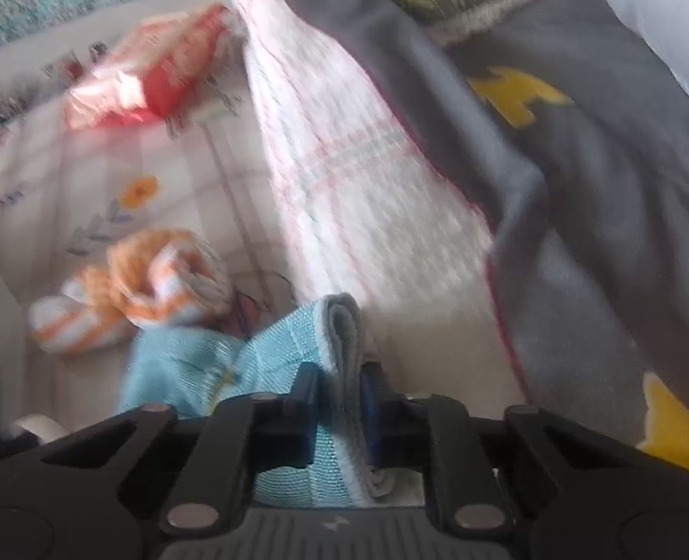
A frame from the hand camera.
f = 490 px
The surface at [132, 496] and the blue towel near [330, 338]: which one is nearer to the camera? surface at [132, 496]
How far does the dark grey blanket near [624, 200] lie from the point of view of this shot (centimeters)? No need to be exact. 19
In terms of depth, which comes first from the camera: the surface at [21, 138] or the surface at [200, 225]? surface at [200, 225]
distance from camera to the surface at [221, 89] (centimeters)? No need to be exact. 41
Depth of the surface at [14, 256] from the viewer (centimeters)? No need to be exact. 32
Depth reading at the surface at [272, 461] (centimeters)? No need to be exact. 9
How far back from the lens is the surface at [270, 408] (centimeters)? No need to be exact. 9
